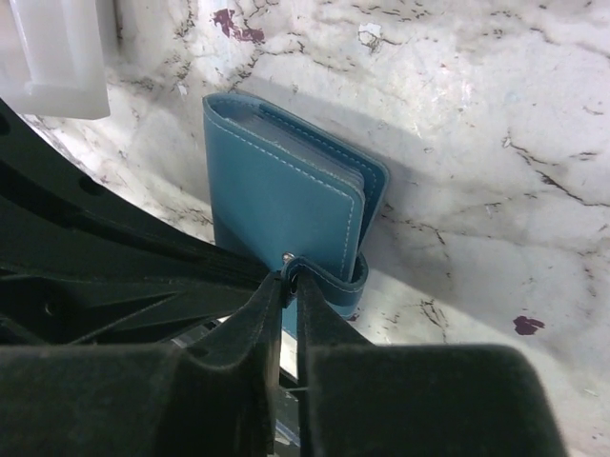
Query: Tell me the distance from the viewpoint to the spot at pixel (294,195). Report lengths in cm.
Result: About 13.0 cm
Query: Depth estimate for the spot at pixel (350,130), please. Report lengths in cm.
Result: About 12.9 cm
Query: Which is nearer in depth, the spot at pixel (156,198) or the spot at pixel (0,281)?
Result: The spot at pixel (0,281)
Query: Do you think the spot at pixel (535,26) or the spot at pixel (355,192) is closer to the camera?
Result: The spot at pixel (535,26)
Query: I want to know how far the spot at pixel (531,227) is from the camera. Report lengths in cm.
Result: About 10.7 cm
